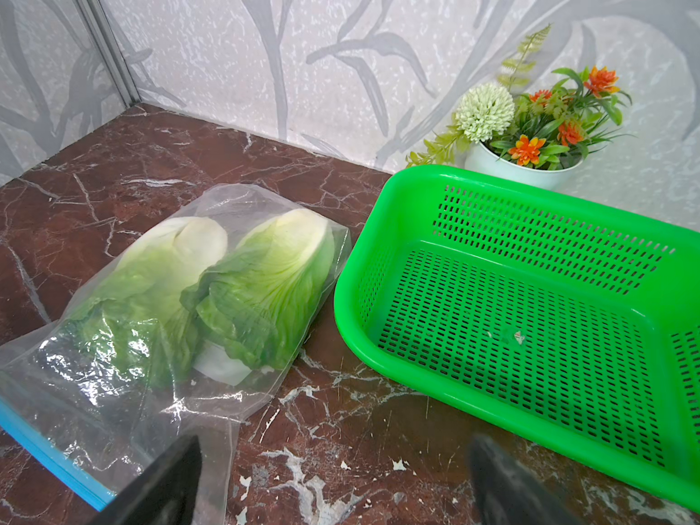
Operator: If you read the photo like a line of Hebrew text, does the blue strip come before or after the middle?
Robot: After
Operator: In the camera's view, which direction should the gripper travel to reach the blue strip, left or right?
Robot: Left
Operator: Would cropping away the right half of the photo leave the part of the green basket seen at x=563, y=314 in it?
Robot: No
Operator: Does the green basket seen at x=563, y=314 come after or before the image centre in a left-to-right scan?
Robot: After
